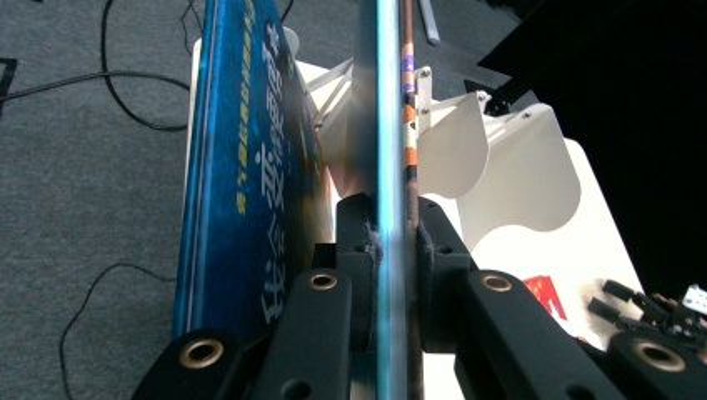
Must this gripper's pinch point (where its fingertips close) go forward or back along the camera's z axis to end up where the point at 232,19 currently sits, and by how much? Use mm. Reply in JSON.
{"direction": "forward", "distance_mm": 19}

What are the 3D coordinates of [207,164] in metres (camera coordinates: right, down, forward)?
(-0.040, -0.010, 0.099)

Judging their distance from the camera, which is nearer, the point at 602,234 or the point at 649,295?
the point at 649,295

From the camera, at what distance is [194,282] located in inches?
2.80

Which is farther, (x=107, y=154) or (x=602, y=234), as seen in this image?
(x=107, y=154)

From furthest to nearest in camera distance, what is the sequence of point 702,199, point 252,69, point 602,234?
1. point 702,199
2. point 602,234
3. point 252,69

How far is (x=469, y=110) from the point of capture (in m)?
0.373

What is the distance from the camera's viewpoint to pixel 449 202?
0.513m

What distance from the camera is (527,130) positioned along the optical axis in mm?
429

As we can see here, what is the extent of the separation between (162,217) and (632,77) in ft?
5.778

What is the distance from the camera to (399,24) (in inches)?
4.15

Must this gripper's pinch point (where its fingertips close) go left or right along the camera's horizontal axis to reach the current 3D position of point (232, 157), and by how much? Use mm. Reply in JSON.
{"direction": "left", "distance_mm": 48}

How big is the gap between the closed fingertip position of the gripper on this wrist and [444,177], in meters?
0.298

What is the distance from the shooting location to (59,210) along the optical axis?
830mm

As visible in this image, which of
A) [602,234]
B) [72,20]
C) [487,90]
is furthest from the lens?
[487,90]

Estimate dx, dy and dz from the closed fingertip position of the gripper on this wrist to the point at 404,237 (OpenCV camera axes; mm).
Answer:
(3, 2, -26)

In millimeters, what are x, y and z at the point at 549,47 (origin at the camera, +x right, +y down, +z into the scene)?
(884, -690, 1620)

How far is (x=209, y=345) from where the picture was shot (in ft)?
0.193

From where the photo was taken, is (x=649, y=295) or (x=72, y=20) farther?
(x=72, y=20)

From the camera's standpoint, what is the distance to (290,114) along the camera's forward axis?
0.224m

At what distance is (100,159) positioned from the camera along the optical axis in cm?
91.4

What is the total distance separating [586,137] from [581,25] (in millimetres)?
469

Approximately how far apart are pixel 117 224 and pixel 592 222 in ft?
3.459

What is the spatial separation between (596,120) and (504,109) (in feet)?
1.543

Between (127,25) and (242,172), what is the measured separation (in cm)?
128.3

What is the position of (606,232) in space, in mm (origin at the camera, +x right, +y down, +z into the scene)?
(495, 63, 704)

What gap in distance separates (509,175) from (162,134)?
37.04 inches
